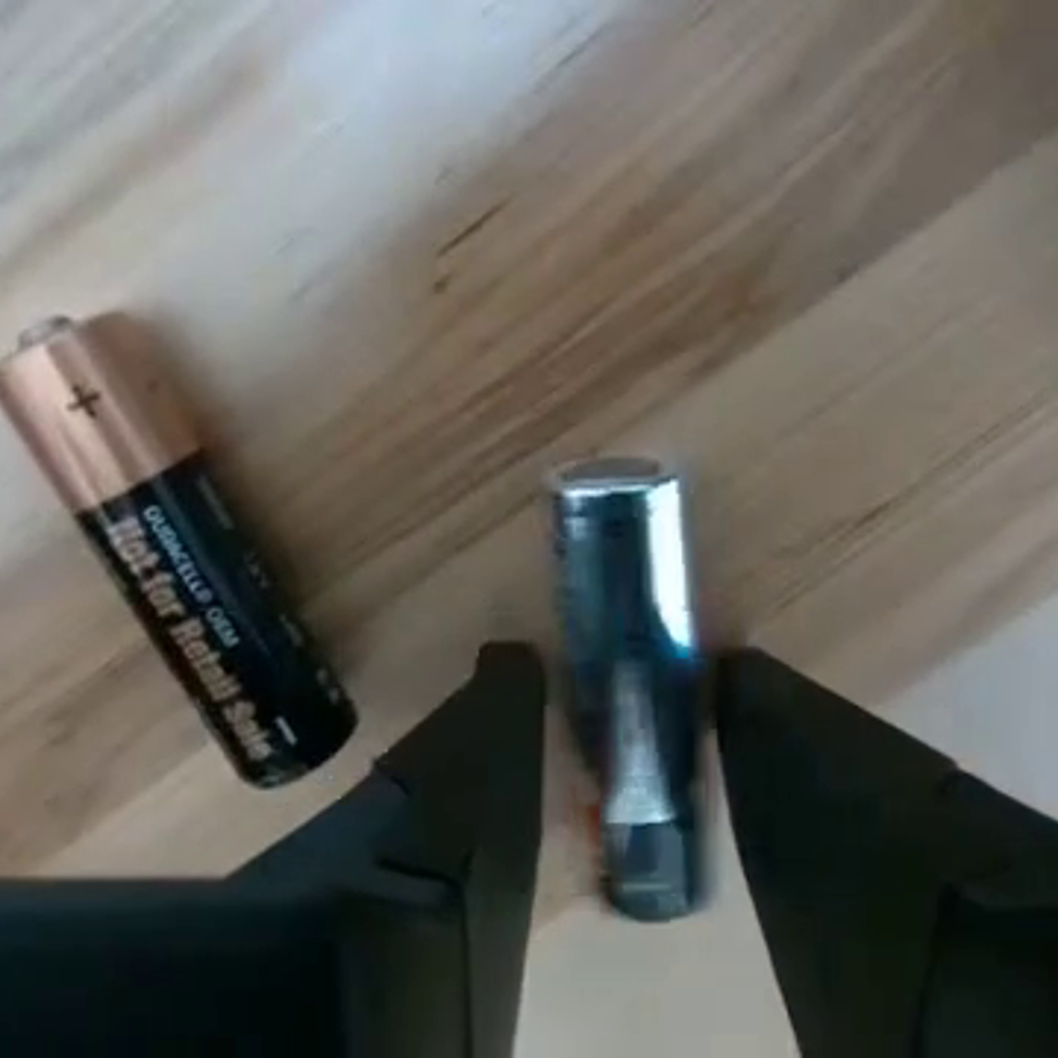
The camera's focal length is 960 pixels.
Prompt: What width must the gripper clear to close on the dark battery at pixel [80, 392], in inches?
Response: 0.5 inches

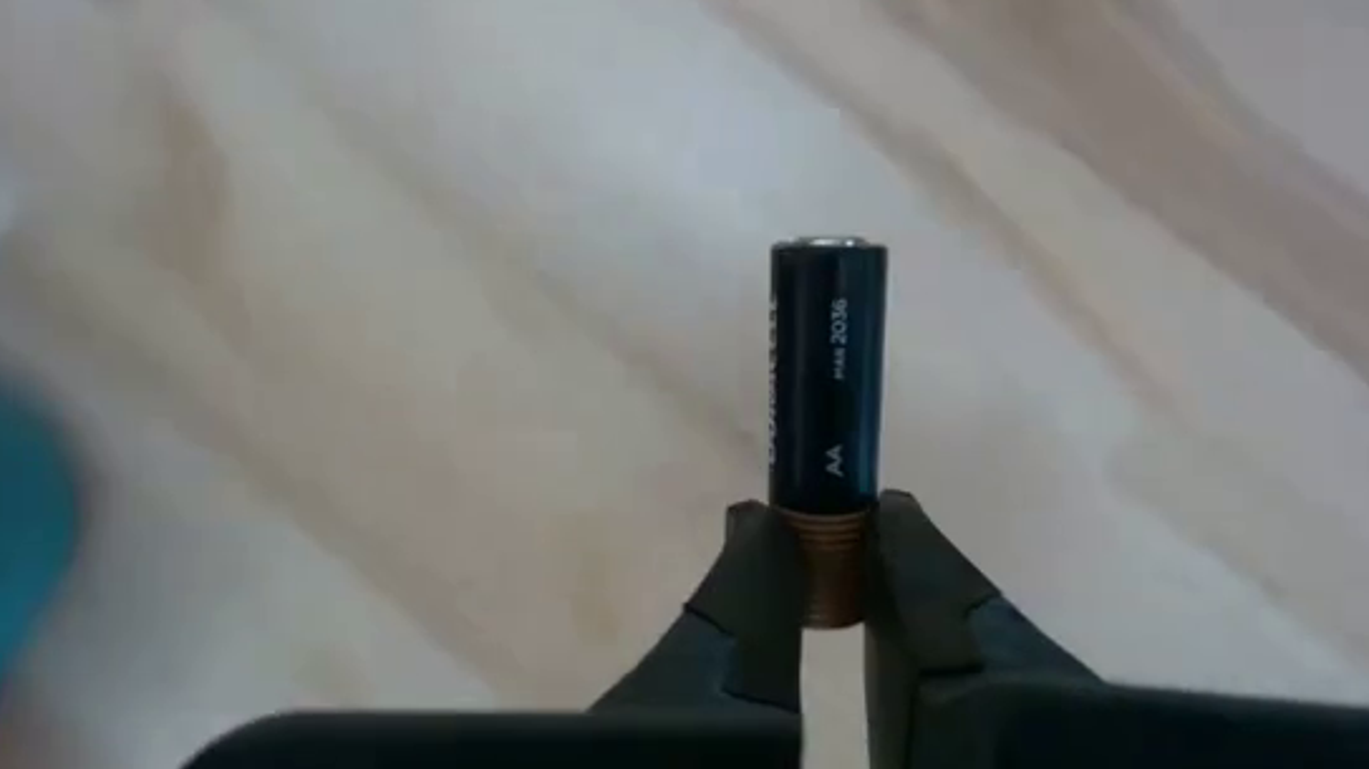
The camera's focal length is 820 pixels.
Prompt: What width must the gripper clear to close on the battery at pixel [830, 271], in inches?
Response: 0.5 inches

